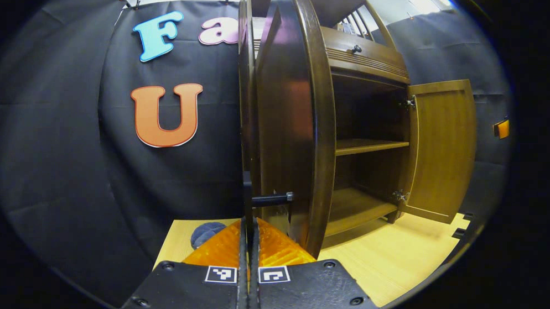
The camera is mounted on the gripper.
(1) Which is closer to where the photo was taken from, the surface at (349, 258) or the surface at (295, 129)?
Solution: the surface at (295, 129)
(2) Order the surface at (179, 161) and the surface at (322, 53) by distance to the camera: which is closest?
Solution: the surface at (322, 53)
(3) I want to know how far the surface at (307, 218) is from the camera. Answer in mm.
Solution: 133mm
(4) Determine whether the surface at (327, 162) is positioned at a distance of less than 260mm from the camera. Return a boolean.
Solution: true
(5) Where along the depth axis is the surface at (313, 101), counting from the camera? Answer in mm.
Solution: 117mm
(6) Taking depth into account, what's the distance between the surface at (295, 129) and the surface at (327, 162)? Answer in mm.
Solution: 47mm
